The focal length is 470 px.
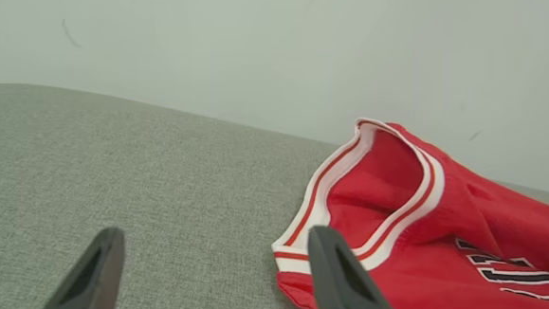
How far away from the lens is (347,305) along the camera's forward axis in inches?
3.27

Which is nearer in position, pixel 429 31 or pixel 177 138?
pixel 177 138

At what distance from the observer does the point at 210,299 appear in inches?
8.99

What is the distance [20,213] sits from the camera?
9.99 inches

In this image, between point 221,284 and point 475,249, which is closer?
point 221,284

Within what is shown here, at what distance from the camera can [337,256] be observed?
0.097 meters

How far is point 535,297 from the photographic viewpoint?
0.285 meters

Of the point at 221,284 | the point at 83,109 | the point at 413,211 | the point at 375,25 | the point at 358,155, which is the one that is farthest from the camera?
the point at 375,25

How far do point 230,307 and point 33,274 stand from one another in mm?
102

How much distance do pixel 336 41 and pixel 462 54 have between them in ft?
0.506

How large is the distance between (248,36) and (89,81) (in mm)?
222

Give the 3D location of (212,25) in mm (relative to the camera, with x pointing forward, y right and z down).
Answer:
(588, -79, -161)

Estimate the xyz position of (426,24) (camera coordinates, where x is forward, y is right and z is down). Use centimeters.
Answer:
(59.6, 17.7, -15.4)

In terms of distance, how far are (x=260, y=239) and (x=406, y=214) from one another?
92mm

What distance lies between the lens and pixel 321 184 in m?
0.333

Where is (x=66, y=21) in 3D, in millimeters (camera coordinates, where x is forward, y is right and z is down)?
(579, -269, -173)

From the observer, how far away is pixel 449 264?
29.1 cm

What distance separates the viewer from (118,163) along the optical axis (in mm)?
324

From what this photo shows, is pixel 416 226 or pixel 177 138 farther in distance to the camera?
pixel 177 138

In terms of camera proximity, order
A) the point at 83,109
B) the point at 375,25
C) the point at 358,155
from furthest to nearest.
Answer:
1. the point at 375,25
2. the point at 83,109
3. the point at 358,155

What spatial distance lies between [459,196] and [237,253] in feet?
0.460

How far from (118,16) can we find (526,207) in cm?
49.3

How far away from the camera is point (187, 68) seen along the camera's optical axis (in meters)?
0.606
